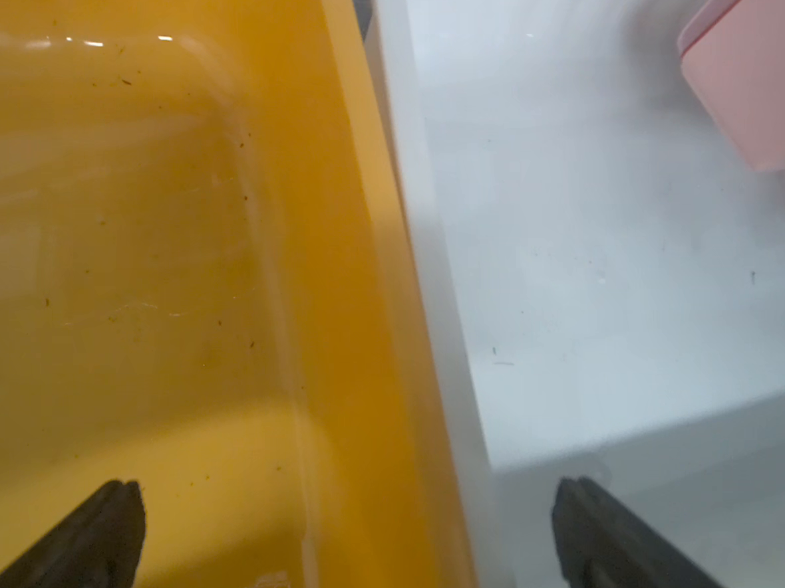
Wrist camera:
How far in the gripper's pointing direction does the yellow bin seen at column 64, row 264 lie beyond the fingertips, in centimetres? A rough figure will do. 6 centimetres
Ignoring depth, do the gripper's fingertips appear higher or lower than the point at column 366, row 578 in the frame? higher
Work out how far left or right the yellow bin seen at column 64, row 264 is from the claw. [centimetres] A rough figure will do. left: 9 centimetres
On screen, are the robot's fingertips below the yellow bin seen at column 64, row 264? yes
